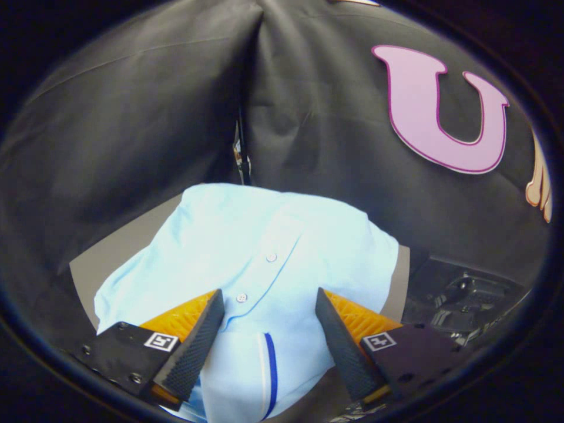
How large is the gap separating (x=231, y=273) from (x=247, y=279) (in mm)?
17

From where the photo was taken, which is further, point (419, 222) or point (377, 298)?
point (419, 222)

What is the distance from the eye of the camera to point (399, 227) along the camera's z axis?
41.6 centimetres

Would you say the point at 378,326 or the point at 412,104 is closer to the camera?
the point at 378,326

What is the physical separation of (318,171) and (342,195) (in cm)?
9.1

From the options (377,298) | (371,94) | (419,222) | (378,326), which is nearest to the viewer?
(378,326)

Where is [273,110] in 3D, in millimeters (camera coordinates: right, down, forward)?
(-17, -257, 373)

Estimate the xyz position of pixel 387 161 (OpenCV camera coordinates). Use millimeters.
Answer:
(227, -124, 359)

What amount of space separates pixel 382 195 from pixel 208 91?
433 millimetres

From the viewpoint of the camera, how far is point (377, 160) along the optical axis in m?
0.370

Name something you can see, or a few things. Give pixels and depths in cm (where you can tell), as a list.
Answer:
- light blue polo shirt (253, 252)
- grey table (130, 247): 18.9 cm

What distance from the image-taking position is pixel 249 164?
47.1cm

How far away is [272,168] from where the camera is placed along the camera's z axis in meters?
0.466

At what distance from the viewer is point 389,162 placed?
0.356m

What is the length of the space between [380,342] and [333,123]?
42.5 cm

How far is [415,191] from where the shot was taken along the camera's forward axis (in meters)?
0.351

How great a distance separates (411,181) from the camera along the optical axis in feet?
1.135

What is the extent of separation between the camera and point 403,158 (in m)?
0.331
